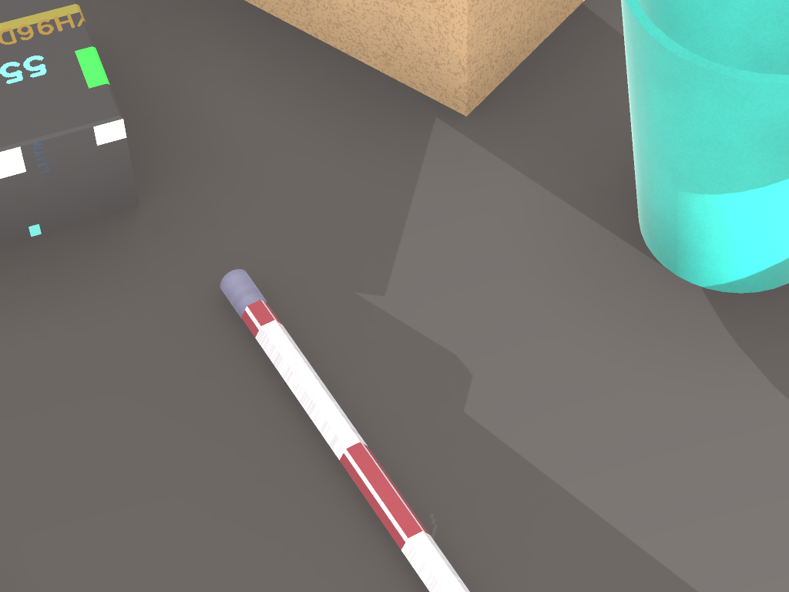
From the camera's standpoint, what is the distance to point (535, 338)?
1.770ft

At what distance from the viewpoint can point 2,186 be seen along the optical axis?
0.547 m

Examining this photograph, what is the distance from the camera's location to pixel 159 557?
0.499m

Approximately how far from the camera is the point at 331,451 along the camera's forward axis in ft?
1.699

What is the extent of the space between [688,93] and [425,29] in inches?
4.50

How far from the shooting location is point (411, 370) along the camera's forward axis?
53.4 cm

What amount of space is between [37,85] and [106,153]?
1.06 inches

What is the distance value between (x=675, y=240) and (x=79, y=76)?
17.0cm

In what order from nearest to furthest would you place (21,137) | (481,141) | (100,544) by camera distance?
(100,544)
(21,137)
(481,141)

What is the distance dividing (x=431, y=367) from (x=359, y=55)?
119mm

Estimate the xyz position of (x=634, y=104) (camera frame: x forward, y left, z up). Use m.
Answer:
(0.517, -0.062, 0.050)

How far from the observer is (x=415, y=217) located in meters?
0.568

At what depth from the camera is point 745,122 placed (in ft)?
1.590

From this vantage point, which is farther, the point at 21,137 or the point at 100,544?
the point at 21,137

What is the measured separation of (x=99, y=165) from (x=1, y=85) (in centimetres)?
3.5

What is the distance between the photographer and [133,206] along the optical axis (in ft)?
1.875

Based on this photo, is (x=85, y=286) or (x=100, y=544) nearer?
(x=100, y=544)

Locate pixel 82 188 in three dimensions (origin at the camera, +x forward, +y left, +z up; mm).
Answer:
(559, 87, 30)

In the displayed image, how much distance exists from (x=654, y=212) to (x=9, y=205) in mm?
178

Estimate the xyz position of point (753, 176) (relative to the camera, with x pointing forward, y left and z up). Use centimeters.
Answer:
(50.2, -9.0, 3.0)

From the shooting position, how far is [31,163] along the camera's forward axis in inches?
21.44

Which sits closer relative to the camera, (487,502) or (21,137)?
(487,502)

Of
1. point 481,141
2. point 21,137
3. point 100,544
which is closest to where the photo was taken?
point 100,544
